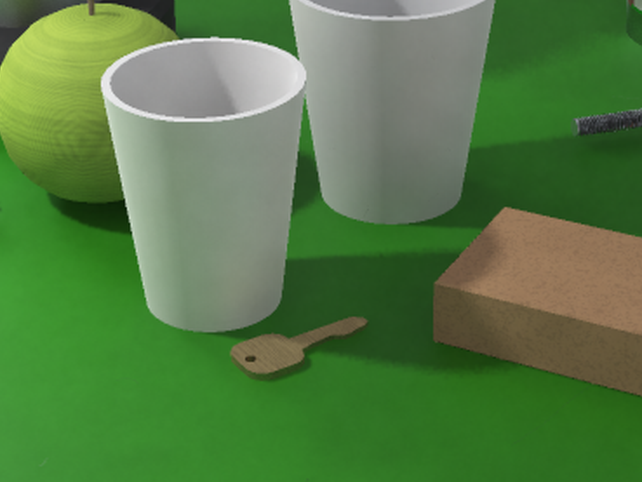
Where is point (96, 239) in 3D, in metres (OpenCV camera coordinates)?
(-0.086, -0.001, 0.702)

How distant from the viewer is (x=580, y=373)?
61.2cm

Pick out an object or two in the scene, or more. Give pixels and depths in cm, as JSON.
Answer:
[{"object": "key", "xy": [287, 352], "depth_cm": 62.6}, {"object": "bolt", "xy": [632, 119], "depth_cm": 76.9}, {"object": "box", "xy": [608, 308], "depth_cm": 60.7}]

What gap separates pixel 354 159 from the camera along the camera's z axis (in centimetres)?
69.6

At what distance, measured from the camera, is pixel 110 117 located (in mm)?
614

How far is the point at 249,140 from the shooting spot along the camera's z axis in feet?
1.971

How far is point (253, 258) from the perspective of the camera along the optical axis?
2.067ft

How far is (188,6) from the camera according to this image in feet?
2.981

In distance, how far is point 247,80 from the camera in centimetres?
65.2

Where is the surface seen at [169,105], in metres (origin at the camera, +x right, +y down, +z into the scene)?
(-0.054, -0.048, 0.655)

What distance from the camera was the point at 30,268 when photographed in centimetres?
68.3
